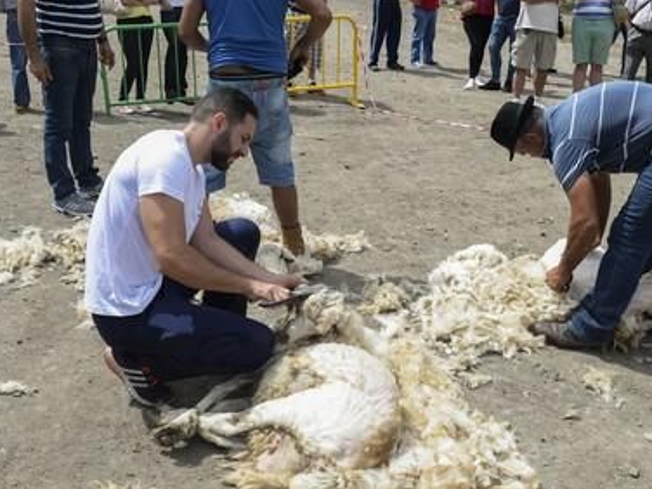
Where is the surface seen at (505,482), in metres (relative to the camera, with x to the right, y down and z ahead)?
(0.79, 1.05, 3.43)

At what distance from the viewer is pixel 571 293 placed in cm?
481

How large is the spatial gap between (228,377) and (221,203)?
2.78 meters

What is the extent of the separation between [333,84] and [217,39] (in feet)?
24.3

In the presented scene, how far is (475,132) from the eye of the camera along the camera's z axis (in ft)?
31.5

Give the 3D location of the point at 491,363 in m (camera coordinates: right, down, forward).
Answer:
(0.96, 0.69, 4.49)

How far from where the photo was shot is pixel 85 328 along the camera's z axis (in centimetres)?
480

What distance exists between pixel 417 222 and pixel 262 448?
3.51 meters

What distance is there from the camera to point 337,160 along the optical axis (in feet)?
27.4

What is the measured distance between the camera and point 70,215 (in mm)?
6594

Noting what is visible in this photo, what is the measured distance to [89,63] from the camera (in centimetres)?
647

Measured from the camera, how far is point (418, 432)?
353cm

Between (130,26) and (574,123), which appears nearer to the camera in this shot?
(574,123)

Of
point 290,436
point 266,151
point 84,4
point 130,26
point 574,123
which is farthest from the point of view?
point 130,26

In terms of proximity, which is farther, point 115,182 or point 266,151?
point 266,151

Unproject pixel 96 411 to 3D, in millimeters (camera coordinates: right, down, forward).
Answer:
(-1138, 831, 3991)

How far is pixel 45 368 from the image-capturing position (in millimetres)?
4396

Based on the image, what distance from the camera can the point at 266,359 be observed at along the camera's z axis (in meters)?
3.72

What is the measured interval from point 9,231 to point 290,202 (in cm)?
243

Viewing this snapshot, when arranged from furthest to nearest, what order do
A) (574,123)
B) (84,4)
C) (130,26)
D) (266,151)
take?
(130,26) > (84,4) > (266,151) > (574,123)

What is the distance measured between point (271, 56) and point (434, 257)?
1964 mm

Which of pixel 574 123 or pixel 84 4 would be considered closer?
pixel 574 123

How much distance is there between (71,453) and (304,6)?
117 inches
